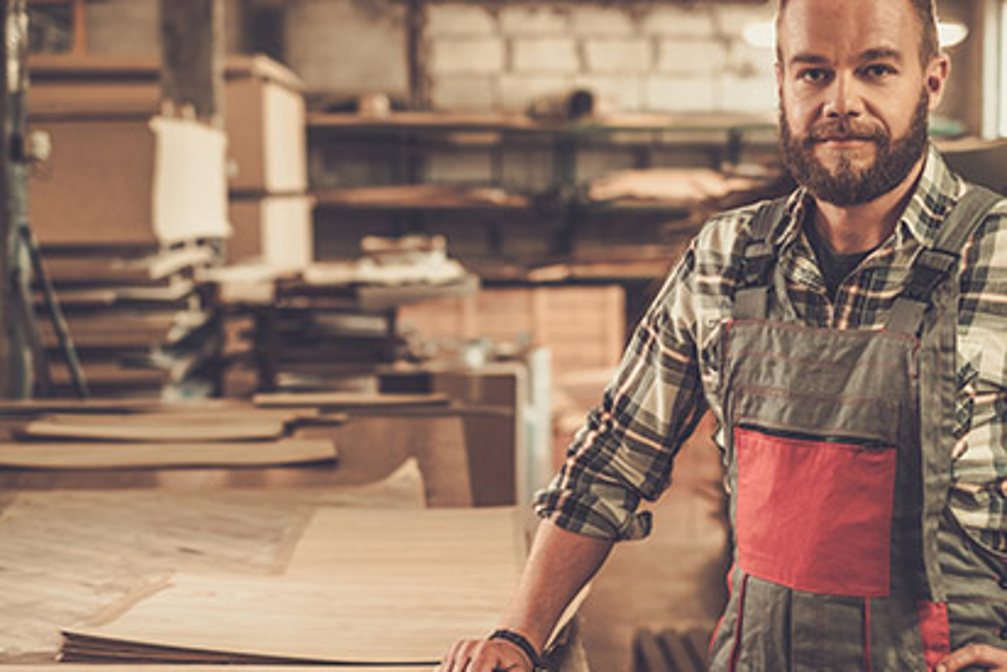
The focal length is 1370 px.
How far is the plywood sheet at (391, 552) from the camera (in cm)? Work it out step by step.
Endpoints: (294, 546), (526, 546)
Actual size: about 31.6 cm
Apparent size = 526 - 294 = 232 px
Distance from the camera = focal length * actual size / apparent size = 1370 * 31.6 / 232 = 186.6 cm
